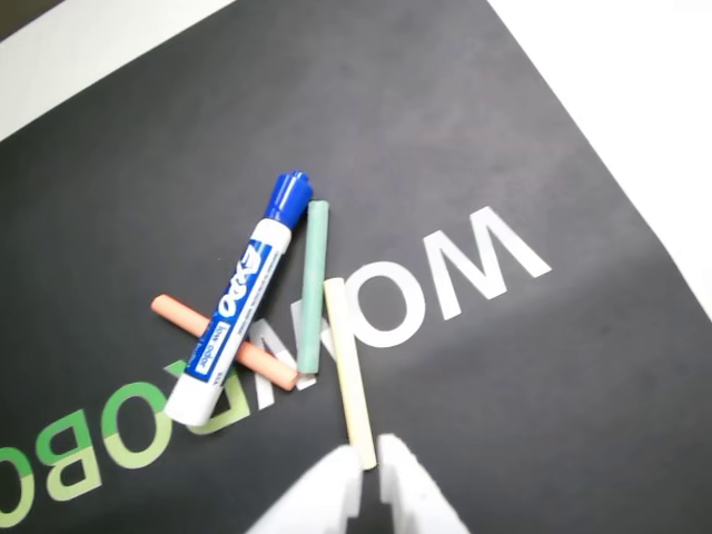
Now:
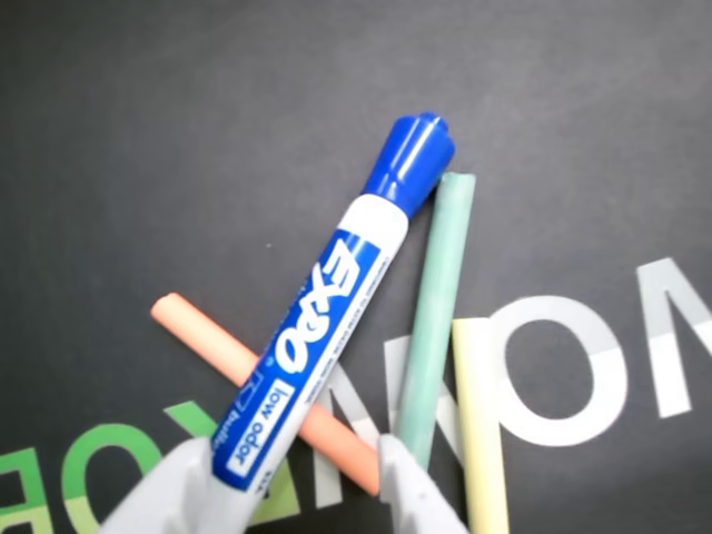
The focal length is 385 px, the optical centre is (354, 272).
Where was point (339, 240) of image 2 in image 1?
[250, 245]
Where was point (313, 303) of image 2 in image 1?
[236, 279]
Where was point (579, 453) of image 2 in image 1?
[402, 348]
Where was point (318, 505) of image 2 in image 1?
[260, 407]
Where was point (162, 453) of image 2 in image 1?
[165, 396]
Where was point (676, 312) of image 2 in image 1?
[447, 259]
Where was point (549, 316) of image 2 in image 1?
[379, 273]
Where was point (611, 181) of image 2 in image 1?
[403, 193]
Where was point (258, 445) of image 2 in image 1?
[212, 357]
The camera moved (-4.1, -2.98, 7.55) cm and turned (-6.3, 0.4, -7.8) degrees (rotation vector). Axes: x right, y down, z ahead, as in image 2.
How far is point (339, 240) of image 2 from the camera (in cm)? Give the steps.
Match in image 1: (250, 245)
Lens distortion: small
With the camera's turn undone = (250, 245) rotated by (6.3, -0.4, 7.8) degrees = (253, 188)
Parallax in x = 253 - 339 = -86 px
Pixels from centre = 253 - 354 = -101 px
Depth = (focal length * move right - pixels from centre * move ahead) / parallax = (385 * (-4.1) - (-101) * 7.55) / (-86) = (-1578.5 - (-762.55)) / (-86) = -815.95 / (-86) = 9.5 cm
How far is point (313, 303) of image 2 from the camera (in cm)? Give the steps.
Match in image 1: (236, 279)
Lens distortion: small
With the camera's turn undone = (236, 279) rotated by (6.3, -0.4, 7.8) degrees = (235, 220)
Parallax in y = 220 - 303 = -83 px
Pixels from centre = 220 - 272 = -52 px
Depth = (focal length * move down - pixels from centre * move ahead) / parallax = (385 * (-2.98) - (-52) * 7.55) / (-83) = (-1147.3 - (-392.6)) / (-83) = -754.7 / (-83) = 9.1 cm
